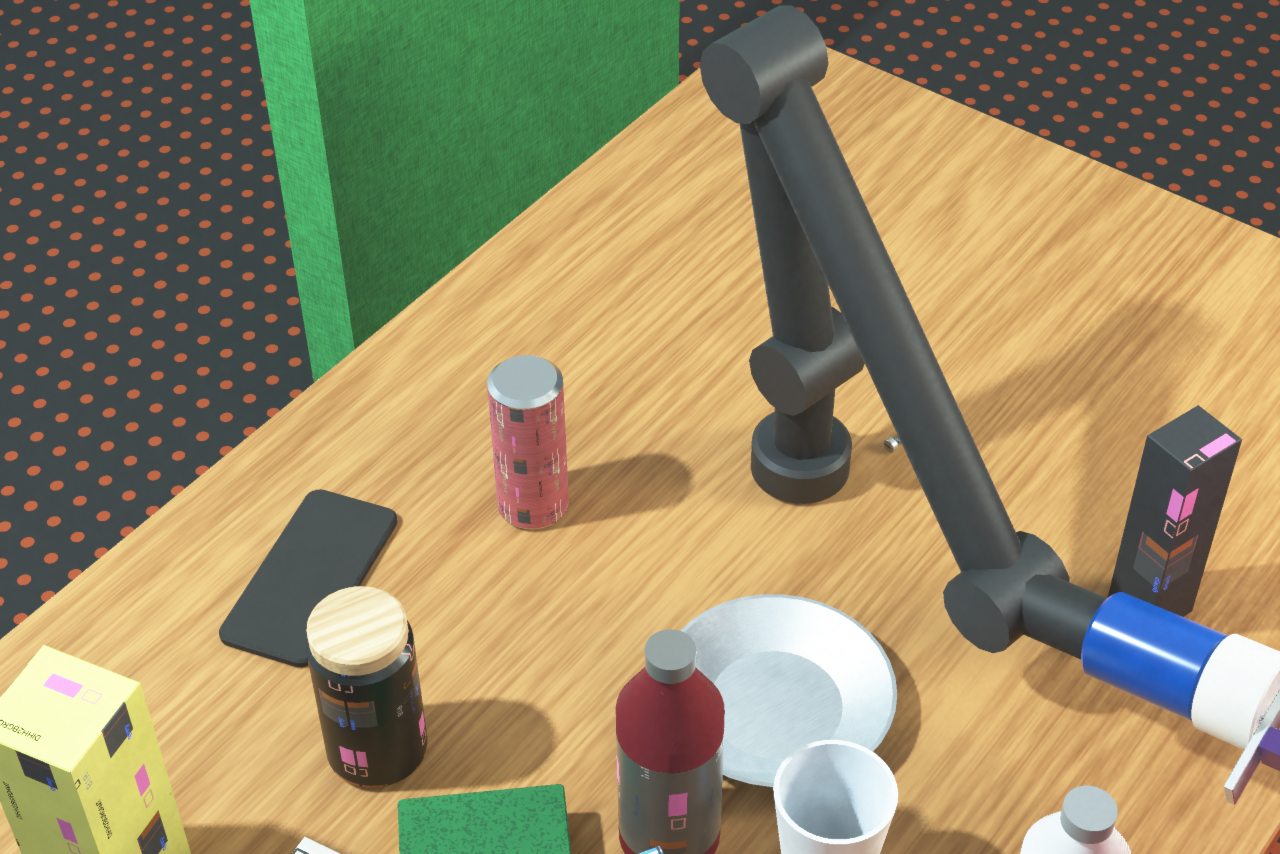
From the camera's point of view, which is nearer: the jar or the phone?
=> jar
For a two-finger grasp, how wide is the jar (cm)?
=> 7
what's the real distance the jar at <366, 686> to the plate at <791, 679>
[cm]
=> 31
Please report the distance between the lens and the box at <1175, 511>. [cm]
=> 135
